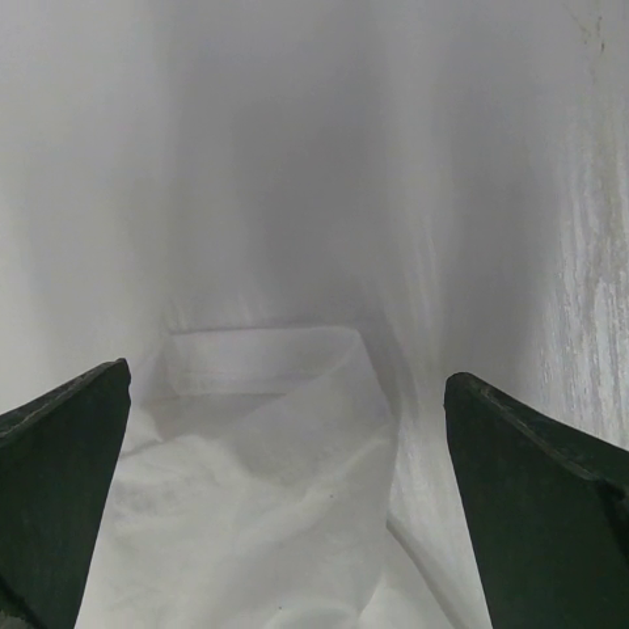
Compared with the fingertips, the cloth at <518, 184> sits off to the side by 5.7 cm to the right.
